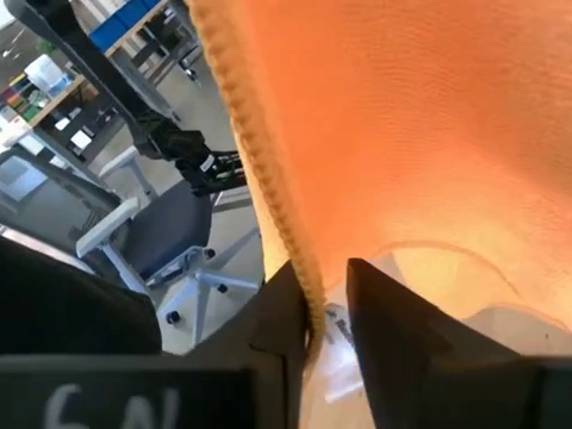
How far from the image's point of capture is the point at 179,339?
73.54 inches

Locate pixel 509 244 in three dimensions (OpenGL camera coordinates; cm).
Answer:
(8.3, -1.1, -14.1)

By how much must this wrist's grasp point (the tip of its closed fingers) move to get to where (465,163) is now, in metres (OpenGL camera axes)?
(0.055, 0.038, -0.036)

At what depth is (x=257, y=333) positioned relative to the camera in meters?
0.064

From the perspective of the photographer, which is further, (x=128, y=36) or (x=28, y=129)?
(x=128, y=36)

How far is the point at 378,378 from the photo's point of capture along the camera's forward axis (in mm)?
82

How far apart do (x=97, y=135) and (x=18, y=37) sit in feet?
3.862

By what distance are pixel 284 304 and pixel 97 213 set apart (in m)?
1.739

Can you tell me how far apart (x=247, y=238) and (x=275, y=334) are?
2.003m

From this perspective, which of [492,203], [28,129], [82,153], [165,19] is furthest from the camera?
[165,19]

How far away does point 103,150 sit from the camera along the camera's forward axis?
159.20 inches

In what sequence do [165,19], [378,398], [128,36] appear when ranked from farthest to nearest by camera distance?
[165,19] → [128,36] → [378,398]

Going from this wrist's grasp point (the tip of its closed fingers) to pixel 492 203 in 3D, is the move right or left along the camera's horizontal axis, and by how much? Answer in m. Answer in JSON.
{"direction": "right", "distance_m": 0.065}

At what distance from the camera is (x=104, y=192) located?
5.790 ft

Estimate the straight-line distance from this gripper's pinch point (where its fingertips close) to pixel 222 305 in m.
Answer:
1.824

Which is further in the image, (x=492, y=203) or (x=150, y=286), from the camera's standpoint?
(x=150, y=286)

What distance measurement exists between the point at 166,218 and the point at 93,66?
1.070 metres

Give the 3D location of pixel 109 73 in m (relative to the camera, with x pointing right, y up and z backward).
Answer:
(-0.305, 0.244, -0.670)

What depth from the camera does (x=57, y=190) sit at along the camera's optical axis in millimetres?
1588

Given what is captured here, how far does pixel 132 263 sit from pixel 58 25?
1125 mm

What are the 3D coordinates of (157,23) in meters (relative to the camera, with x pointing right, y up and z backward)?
(-1.737, 2.597, -5.250)

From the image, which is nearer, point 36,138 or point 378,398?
point 378,398

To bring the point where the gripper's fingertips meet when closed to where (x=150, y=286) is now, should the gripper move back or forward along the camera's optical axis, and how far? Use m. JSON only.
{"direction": "forward", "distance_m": 1.435}

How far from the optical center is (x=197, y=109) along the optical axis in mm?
4441

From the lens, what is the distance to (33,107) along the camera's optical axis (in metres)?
3.596

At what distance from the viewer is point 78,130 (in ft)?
12.735

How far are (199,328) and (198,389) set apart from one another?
1.828 meters
